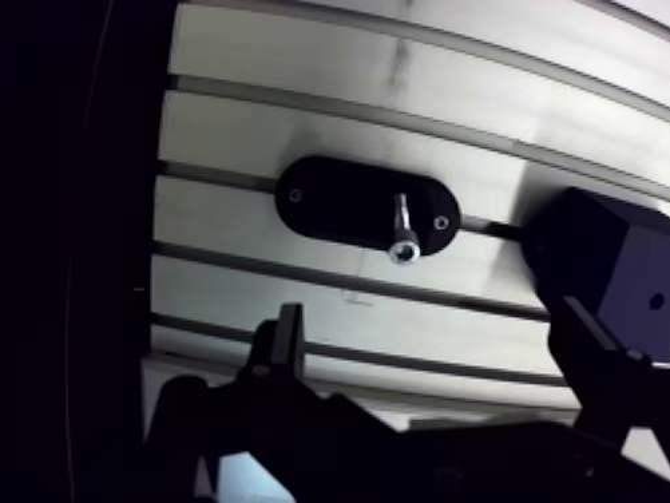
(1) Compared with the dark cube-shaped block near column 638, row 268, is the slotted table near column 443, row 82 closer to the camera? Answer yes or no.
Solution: no
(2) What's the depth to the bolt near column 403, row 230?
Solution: 25.0 cm
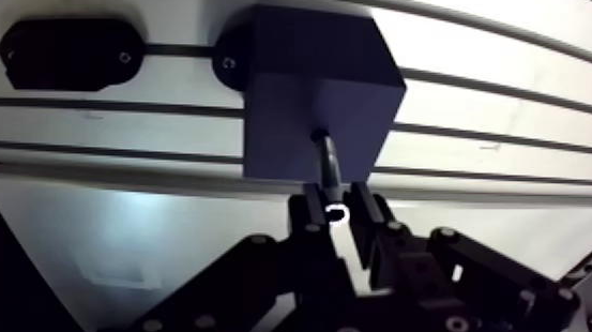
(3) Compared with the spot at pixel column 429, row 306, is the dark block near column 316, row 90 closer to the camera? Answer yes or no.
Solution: no
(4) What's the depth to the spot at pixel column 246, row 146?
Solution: 21.5 cm
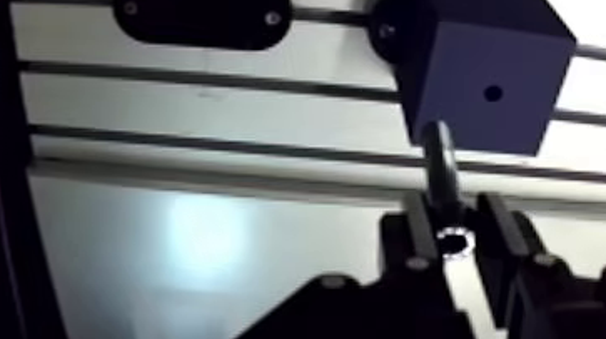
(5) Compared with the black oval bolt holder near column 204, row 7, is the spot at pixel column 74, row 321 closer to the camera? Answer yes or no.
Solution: no
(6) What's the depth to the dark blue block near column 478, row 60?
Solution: 30.4 cm
